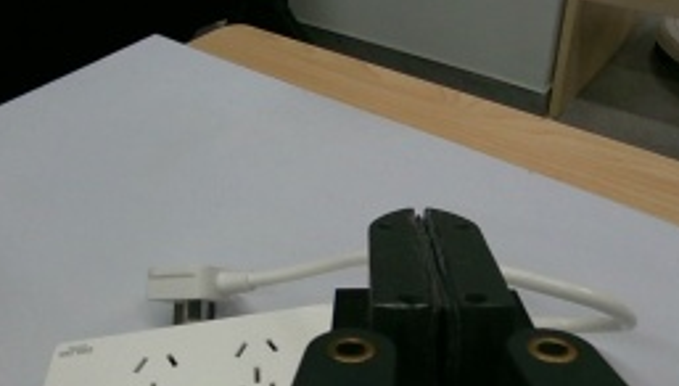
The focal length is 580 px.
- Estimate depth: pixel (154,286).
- 27.7cm
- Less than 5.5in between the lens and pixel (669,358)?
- No
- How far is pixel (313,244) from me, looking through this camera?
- 33.5cm
